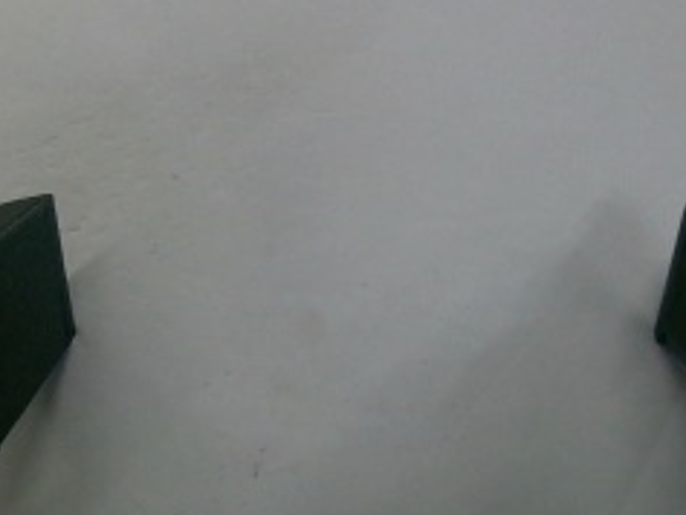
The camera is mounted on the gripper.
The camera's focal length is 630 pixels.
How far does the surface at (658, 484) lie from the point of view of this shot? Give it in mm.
Roughly 91 mm.

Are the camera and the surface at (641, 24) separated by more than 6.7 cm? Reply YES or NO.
YES.

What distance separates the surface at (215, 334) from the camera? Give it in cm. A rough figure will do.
Roughly 10 cm.

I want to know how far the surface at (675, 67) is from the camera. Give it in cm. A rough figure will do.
Roughly 12 cm.

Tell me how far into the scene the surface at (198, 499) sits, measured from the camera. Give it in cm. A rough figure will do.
Roughly 9 cm.

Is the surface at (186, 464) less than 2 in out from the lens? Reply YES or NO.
NO.

